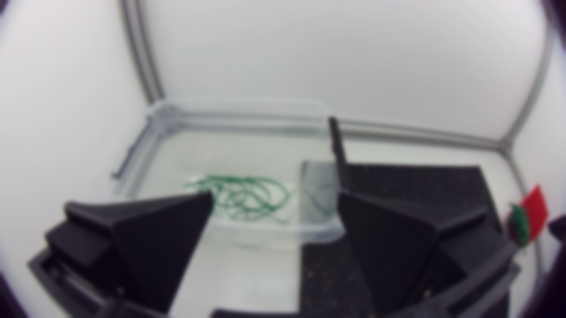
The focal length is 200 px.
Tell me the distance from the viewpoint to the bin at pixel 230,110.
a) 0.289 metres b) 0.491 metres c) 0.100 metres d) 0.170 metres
a
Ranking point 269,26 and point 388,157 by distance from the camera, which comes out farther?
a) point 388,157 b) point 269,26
a
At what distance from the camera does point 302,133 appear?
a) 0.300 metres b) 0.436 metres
a
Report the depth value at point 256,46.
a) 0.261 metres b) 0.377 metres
b
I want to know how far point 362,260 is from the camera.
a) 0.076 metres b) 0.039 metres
a
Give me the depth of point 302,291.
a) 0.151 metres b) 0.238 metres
b
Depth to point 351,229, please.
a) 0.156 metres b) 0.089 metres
b
